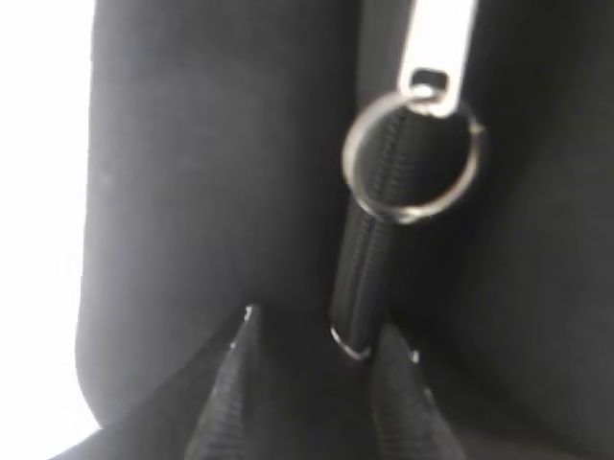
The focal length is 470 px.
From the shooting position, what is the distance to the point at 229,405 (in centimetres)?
8.6

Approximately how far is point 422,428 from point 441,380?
10 mm

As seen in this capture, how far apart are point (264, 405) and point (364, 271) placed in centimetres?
4.4

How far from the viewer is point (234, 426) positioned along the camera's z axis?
3.55 inches

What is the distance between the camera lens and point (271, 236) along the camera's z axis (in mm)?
125

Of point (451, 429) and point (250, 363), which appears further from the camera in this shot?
point (250, 363)

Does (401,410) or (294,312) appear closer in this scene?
(401,410)

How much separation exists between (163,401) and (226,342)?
0.02 meters

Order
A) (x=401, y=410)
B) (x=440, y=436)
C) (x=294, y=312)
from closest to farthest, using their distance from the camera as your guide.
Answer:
(x=440, y=436) → (x=401, y=410) → (x=294, y=312)

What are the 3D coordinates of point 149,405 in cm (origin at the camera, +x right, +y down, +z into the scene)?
(-2.5, 3.0, 7.5)

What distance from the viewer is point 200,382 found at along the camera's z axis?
0.268 ft

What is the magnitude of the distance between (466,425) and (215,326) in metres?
0.08

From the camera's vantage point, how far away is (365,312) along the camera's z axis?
108mm

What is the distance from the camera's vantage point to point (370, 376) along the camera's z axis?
0.11 meters

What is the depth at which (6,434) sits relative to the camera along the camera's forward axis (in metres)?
0.14

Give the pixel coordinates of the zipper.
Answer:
(366, 260)

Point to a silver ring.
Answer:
[413, 158]

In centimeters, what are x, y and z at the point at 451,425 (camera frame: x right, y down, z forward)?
(2.0, 3.0, 6.9)

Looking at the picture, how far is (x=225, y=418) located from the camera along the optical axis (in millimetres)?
82
